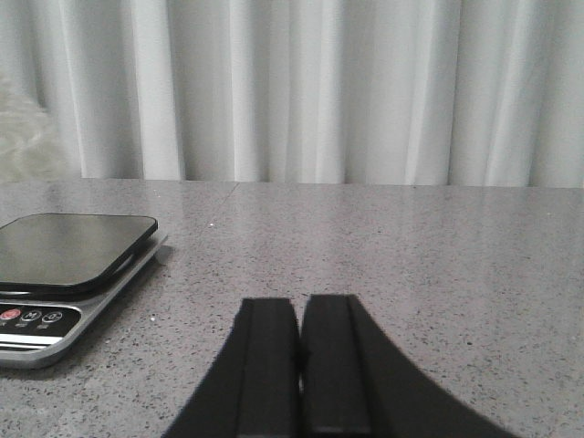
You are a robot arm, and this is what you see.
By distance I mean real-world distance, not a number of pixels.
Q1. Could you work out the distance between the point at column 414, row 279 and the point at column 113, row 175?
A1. Roughly 54.8 cm.

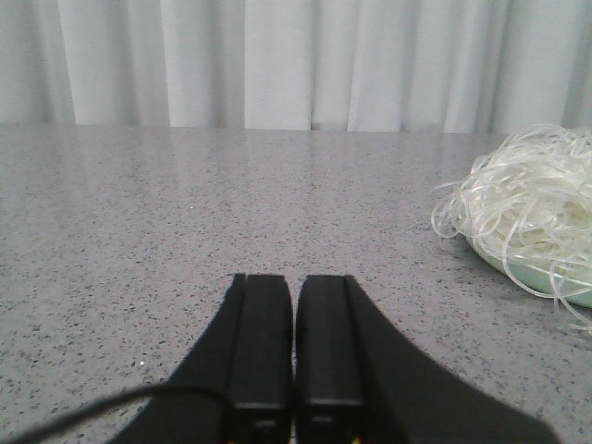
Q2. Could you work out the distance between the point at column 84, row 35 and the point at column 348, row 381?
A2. Roughly 73.5 cm.

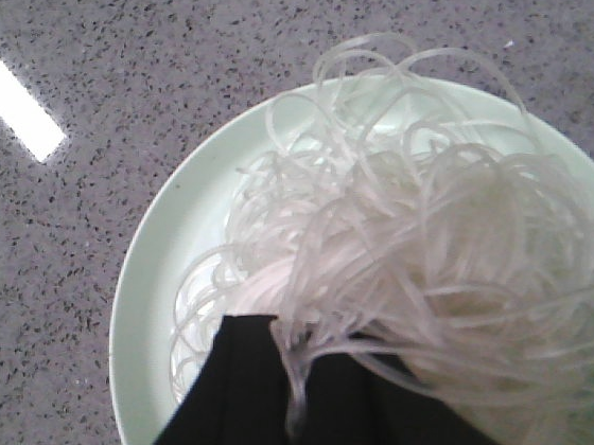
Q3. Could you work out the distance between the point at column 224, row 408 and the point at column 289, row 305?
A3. Roughly 3.5 cm.

